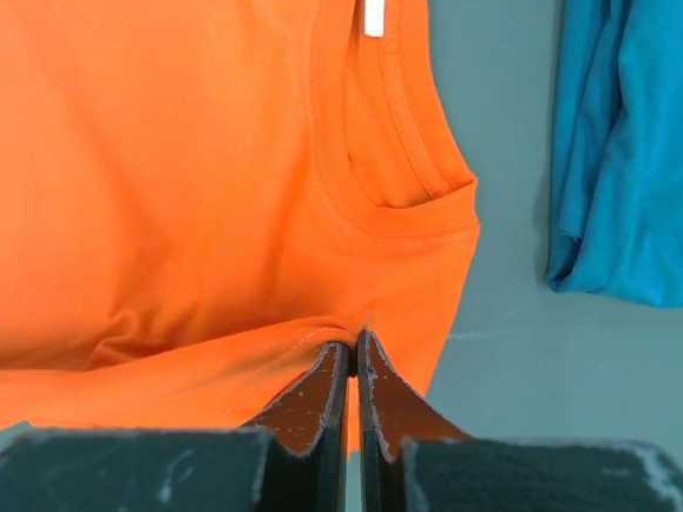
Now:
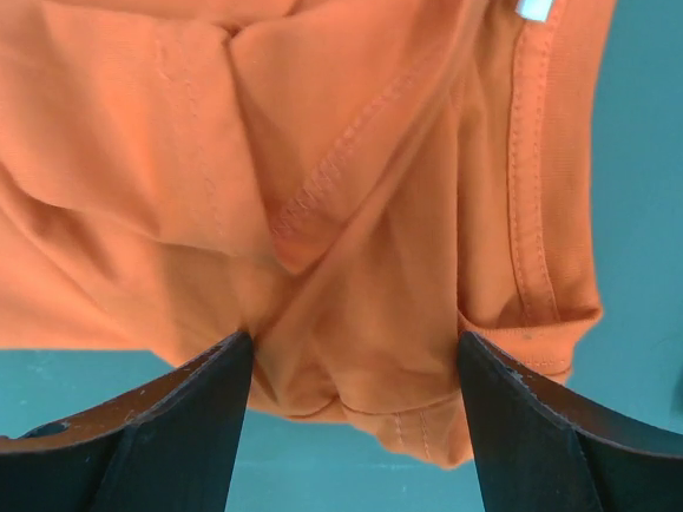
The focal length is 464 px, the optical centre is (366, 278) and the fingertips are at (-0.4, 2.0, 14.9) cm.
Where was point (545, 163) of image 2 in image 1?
[413, 110]
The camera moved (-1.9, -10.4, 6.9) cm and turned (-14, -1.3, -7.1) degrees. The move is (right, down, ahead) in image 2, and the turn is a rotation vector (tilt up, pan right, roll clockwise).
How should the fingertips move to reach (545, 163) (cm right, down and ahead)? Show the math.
Match in image 1: (413, 110)
Lens distortion: small
With the camera's turn undone = (413, 110) rotated by (14, 1.3, 7.1) degrees = (461, -25)
Shift in y = -25 - 163 = -188 px
Pixels from centre = -25 - 278 = -303 px
Depth = (focal length * move down - pixels from centre * move ahead) / shift = (464 * (-10.4) - (-303) * 6.9) / (-188) = (-4825.6 - (-2090.7)) / (-188) = -2734.9 / (-188) = 14.5 cm
Right of the camera = (x - centre x) * depth / focal length = (545 - 366) * 14.5 / 464 = 5.6 cm
Down from the camera = (y - centre y) * depth / focal length = (163 - 278) * 14.5 / 464 = -3.6 cm
From the fingertips = (right, down, depth) - fingertips = (5.6, -3.6, 14.5) - (-0.4, 2.0, 14.9) = (6.0, -5.6, -0.4) cm
Between the fingers? no
